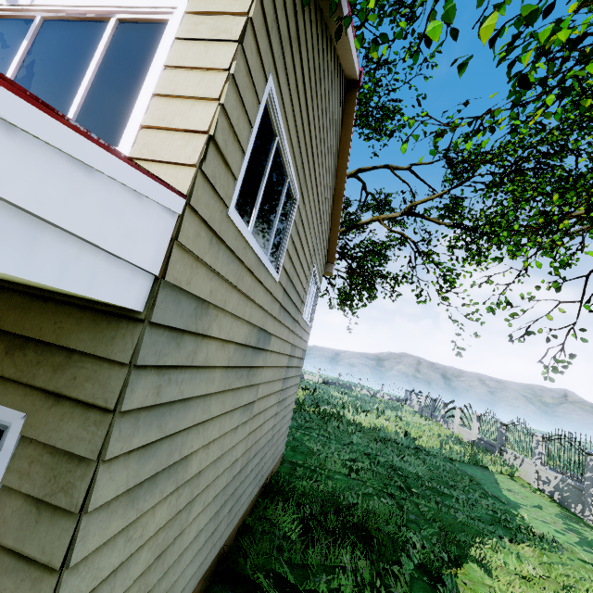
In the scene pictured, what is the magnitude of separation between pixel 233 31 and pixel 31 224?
1993 mm

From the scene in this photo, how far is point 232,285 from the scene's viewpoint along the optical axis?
2.76 metres

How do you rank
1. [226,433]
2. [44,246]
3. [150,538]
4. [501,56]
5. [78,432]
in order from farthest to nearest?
[501,56], [226,433], [150,538], [78,432], [44,246]

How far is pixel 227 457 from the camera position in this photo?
3607 millimetres

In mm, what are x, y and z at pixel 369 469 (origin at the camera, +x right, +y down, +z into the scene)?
(2378, 5651, 9695)

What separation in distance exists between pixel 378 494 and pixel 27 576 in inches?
340

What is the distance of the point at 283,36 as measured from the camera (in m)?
2.78

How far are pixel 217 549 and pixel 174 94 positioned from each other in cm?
512

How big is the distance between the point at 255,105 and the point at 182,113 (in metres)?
0.75

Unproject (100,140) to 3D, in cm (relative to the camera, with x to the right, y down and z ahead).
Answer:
(-79, -63, 119)

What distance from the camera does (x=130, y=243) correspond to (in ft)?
4.80

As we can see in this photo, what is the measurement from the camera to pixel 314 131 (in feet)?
15.4

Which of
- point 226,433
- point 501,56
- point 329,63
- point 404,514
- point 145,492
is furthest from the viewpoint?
point 404,514

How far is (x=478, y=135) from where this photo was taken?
5.37 meters

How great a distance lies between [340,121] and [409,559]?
922 centimetres

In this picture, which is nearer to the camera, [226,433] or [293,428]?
[226,433]

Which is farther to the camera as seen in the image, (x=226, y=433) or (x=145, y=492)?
(x=226, y=433)

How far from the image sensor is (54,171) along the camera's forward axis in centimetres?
106

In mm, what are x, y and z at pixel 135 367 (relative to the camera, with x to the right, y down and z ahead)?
(-905, 399, 1669)

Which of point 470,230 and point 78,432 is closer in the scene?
point 78,432

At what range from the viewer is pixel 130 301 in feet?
5.14

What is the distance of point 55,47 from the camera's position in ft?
7.87

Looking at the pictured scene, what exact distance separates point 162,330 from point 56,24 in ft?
9.18
